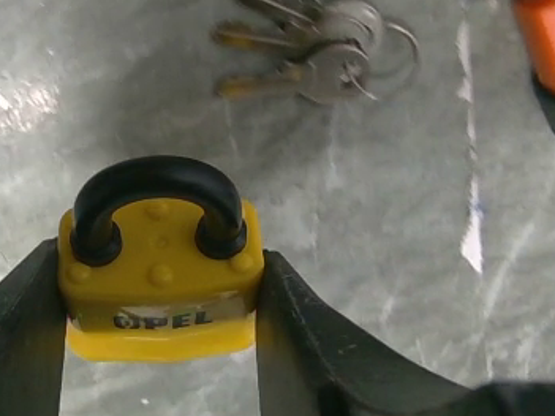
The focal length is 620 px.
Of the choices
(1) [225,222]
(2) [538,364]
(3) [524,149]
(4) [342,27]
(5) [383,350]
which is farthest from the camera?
(2) [538,364]

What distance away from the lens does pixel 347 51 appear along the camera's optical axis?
166mm

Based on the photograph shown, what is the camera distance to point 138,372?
218mm

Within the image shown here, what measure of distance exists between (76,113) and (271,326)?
87 mm

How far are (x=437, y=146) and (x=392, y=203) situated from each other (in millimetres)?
22

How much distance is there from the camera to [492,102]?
184 millimetres

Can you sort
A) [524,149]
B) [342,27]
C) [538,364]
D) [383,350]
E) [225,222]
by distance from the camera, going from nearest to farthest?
[383,350] < [225,222] < [342,27] < [524,149] < [538,364]

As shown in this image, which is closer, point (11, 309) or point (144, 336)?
point (11, 309)

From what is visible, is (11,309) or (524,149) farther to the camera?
(524,149)

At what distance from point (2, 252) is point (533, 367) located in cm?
19.6

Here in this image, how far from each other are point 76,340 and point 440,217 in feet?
0.396

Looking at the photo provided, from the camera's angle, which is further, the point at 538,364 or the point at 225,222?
the point at 538,364

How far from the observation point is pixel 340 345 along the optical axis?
0.294 feet

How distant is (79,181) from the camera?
175mm

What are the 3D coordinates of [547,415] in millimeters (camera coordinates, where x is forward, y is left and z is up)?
(35, -14, -11)

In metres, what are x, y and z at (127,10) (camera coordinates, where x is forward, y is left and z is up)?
(0.152, 0.038, 0.050)

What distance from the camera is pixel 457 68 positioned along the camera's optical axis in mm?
177

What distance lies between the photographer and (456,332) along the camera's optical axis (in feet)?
0.756

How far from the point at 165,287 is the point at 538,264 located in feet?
0.478

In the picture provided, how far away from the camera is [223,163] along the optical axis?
0.180m

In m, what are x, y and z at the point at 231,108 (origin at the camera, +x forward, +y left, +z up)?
(0.171, 0.013, 0.028)

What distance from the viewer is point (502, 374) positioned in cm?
24.6

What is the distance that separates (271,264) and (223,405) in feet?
0.403
